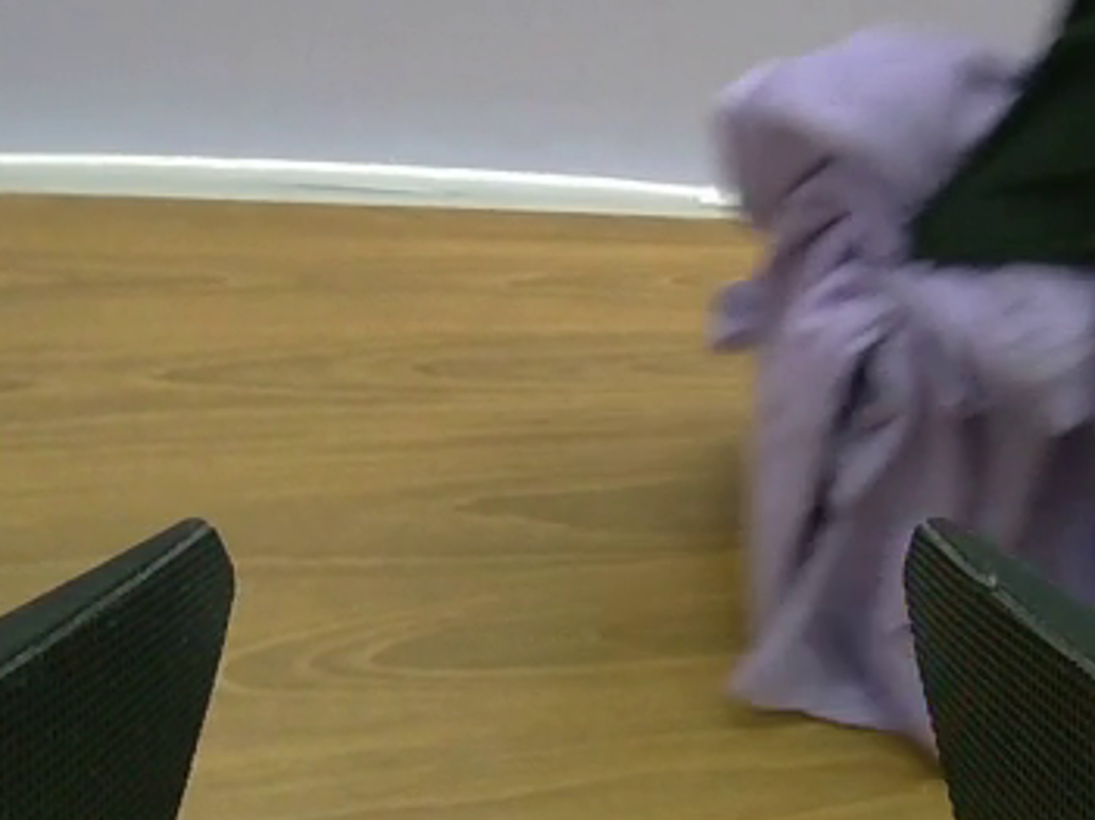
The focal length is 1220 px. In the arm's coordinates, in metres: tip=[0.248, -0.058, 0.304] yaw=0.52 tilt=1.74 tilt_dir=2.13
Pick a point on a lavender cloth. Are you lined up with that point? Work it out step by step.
Lavender cloth: at (1021, 403)
Spot straight below the gripper: below the picture
Gap right in the picture ≈ 0.151 m
Gap up in the picture ≈ 0.168 m
Picture right, in the arm's axes = (cos(yaw), sin(yaw)) = (cos(0.52), sin(0.52)) = (0.868, 0.497)
Picture up, in the arm's axes = (-sin(yaw), cos(yaw)) = (-0.497, 0.868)
Move = gap right × picture right + gap up × picture up = 0.151 × (0.868, 0.497) + 0.168 × (-0.497, 0.868) = (0.048, 0.221) m
Target = tip + move = (0.248, -0.058) + (0.048, 0.221) = (0.296, 0.163) m
Length of the move = √(0.048² + 0.221²) = 0.226 m
Lined up (within 0.02 m)? 0.226 ≥ 0.02, so no
